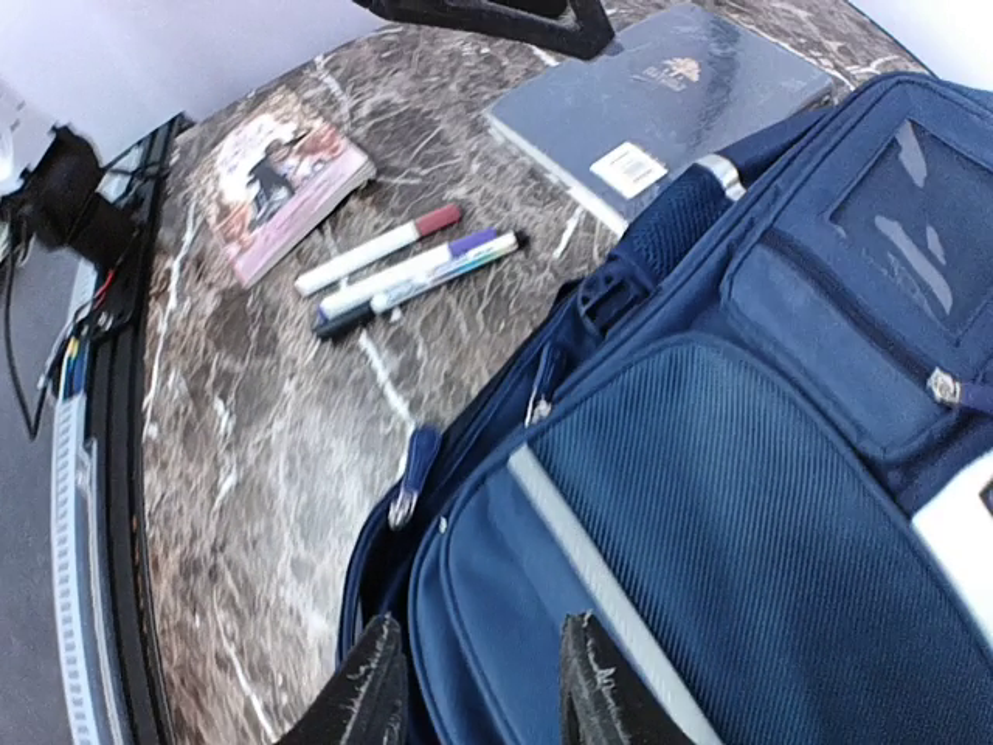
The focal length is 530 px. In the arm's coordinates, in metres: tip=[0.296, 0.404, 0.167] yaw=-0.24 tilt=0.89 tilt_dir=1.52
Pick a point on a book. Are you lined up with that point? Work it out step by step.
Book: at (685, 84)
Going straight down, the gripper lands at: (545, 621)
Offset right in the picture: about 0.114 m
Offset up in the picture: about 0.314 m
Picture right, in the arm's axes = (cos(yaw), sin(yaw)) = (cos(-0.24), sin(-0.24)) = (0.971, -0.238)
Picture up, in the arm's axes = (-sin(yaw), cos(yaw)) = (0.238, 0.971)
Move = offset right * picture right + offset up * picture up = 0.114 * (0.971, -0.238) + 0.314 * (0.238, 0.971) = (0.185, 0.278) m
Goal = tip + move = (0.296, 0.404) + (0.185, 0.278) = (0.481, 0.682) m
Distance to move = sqrt(0.185^2 + 0.278^2) = 0.334 m
Lined up (within 0.02 m)? 0.334 >= 0.02, so no
